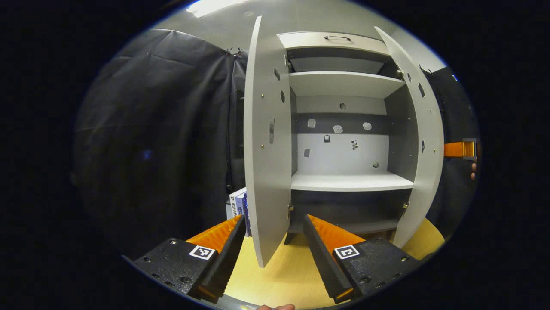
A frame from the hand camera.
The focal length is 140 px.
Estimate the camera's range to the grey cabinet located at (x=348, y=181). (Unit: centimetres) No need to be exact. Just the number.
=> 46
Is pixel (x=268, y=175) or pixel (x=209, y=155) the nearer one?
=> pixel (x=268, y=175)
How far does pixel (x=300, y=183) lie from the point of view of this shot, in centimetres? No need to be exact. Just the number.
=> 46
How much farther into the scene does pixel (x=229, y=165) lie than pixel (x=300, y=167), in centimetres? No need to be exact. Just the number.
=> 14
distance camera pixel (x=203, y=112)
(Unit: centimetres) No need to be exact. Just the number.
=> 65
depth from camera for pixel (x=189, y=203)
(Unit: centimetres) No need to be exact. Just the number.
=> 60
